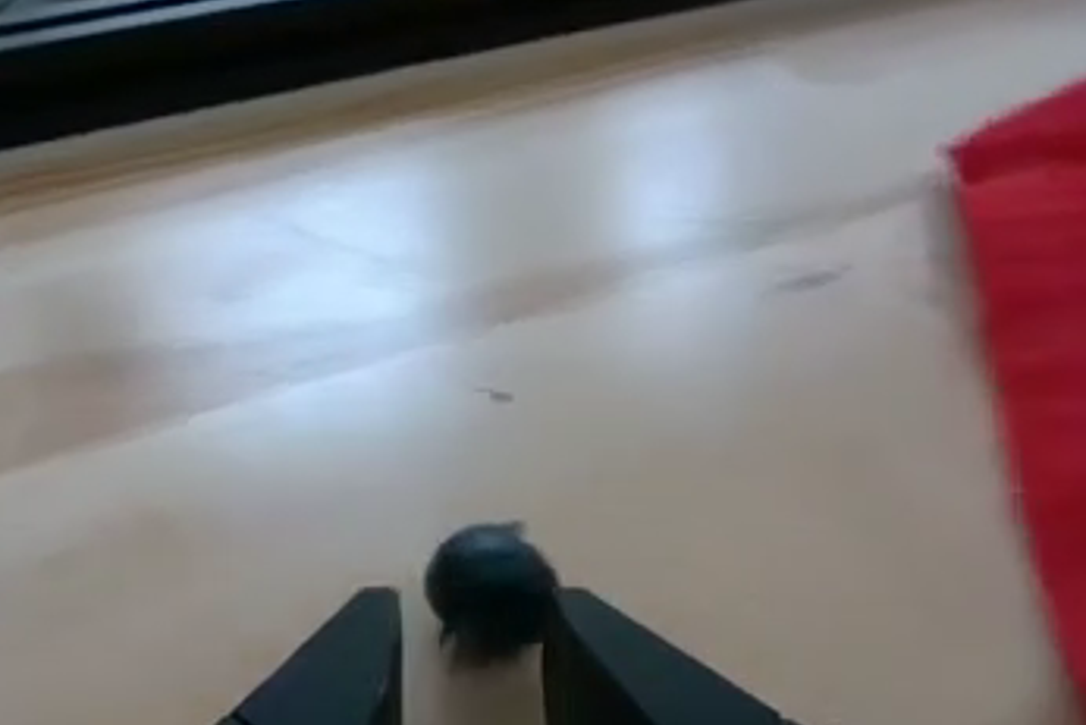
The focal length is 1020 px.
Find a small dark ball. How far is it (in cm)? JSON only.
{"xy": [481, 582], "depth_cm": 11.1}
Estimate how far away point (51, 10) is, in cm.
20.9
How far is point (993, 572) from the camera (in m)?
0.126
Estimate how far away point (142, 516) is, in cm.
13.4
